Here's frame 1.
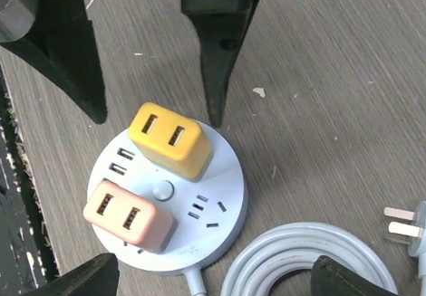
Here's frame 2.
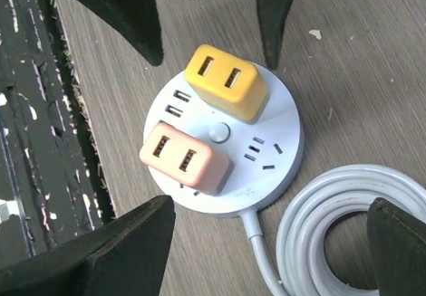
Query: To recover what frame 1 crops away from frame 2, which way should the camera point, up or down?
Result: down
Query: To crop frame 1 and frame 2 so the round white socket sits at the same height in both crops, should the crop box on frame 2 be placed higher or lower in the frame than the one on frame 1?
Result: higher
